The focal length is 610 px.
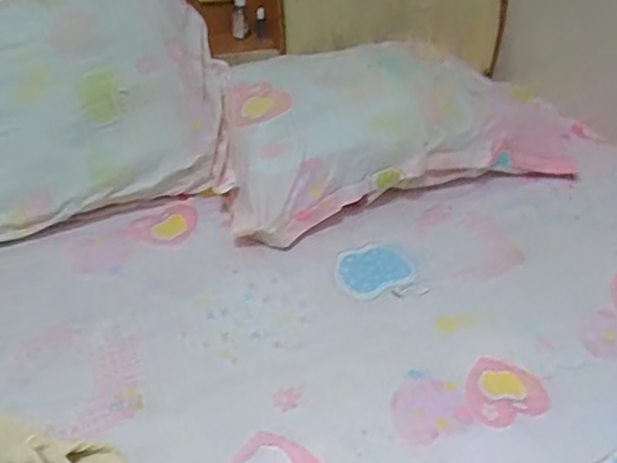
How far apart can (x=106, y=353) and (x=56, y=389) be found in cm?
6.9

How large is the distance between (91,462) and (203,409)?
0.133 metres

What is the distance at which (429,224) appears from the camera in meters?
1.011

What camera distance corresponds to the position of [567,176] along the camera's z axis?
3.938 feet

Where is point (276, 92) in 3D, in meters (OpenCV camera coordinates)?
(-0.055, -0.236, 1.045)

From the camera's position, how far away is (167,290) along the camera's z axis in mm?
843

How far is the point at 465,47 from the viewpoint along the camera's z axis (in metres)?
1.559

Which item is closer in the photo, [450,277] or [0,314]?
[0,314]

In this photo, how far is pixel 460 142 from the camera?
1087 millimetres

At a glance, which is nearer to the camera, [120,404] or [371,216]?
[120,404]

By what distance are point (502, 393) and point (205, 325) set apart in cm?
38.5

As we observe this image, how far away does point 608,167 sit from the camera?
1235 mm

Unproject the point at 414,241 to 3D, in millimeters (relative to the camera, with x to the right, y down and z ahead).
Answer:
(168, 16, 973)

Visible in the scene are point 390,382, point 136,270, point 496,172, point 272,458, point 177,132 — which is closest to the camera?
point 272,458

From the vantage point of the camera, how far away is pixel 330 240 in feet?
3.173

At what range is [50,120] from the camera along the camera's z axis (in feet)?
2.905

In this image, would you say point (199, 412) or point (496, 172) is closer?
point (199, 412)

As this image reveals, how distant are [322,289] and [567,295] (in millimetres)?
369

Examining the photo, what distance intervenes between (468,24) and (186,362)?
1.169m

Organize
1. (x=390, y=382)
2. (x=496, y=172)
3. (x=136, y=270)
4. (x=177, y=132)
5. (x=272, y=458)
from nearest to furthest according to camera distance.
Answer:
(x=272, y=458)
(x=390, y=382)
(x=136, y=270)
(x=177, y=132)
(x=496, y=172)

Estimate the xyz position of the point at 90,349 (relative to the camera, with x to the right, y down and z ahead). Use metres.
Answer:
(-0.266, 0.144, 0.750)

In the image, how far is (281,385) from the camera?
0.740 metres

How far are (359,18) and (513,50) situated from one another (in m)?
0.420
